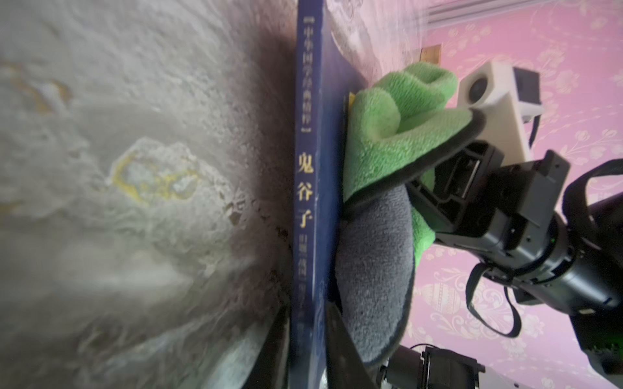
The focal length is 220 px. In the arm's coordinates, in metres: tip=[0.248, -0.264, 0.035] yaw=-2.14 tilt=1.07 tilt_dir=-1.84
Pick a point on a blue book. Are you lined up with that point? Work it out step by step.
Blue book: pixel (308, 188)
Going straight down, the gripper lands at: (268, 296)
Error right in the picture ~ -0.007 m, ignoring height (the point only appears right of the landing spot because of the viewpoint)
Error up in the picture ~ 0.054 m
Picture right, in the arm's axes = (cos(yaw), sin(yaw)) = (cos(-2.14), sin(-2.14)) = (-0.539, -0.842)
Picture up, in the arm's axes = (-sin(yaw), cos(yaw)) = (0.842, -0.539)
Move = error right * picture right + error up * picture up = -0.007 * (-0.539, -0.842) + 0.054 * (0.842, -0.539) = (0.049, -0.023) m
Goal = tip + move = (0.248, -0.264) + (0.049, -0.023) = (0.297, -0.287) m
Length of the move = sqrt(0.049**2 + (-0.023)**2) = 0.054 m
Lined up (within 0.02 m)? 0.054 >= 0.02, so no
